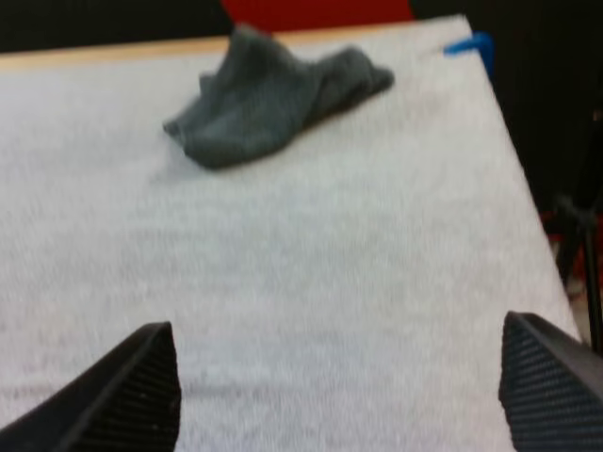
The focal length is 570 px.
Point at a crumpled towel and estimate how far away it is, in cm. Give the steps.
Pixel: (270, 99)
Edge pixels: (236, 28), (297, 134)
Span in the image = √((297 - 236)² + (134 - 28)²) = 122 px
True span ≈ 10.7 cm
Distance from the camera = focal length × true span / span in the image = 570 × 10.7 / 122 = 50.0 cm
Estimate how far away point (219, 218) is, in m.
0.484
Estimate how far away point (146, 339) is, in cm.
10.0
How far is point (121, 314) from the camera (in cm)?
42.3
